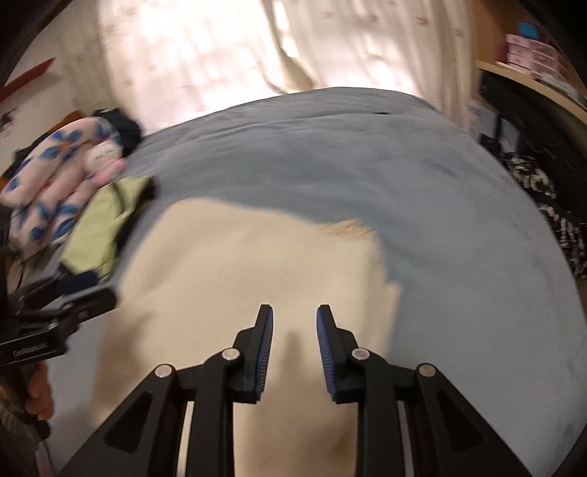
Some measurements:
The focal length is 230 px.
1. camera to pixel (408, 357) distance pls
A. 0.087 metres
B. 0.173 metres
B
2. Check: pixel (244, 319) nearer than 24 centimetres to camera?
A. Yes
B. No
A
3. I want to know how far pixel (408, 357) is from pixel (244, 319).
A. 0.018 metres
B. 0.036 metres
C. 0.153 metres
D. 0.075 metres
C
